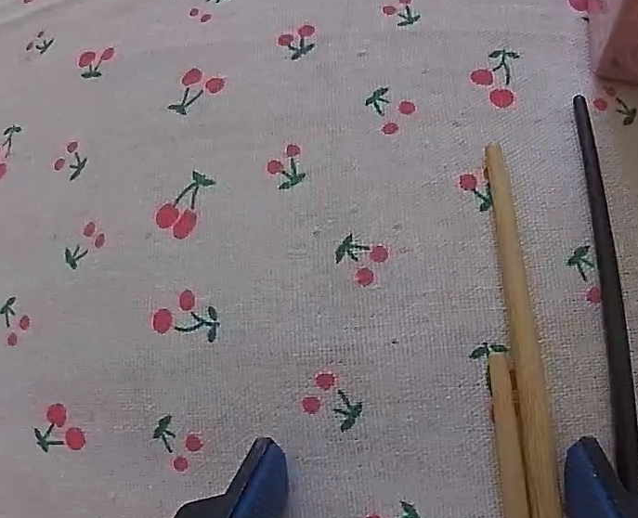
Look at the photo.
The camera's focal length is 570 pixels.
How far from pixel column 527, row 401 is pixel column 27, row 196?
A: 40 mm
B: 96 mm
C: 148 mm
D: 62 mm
C

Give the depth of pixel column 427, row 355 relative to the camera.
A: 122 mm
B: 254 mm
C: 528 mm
A

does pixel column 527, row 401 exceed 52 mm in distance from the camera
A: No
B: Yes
B

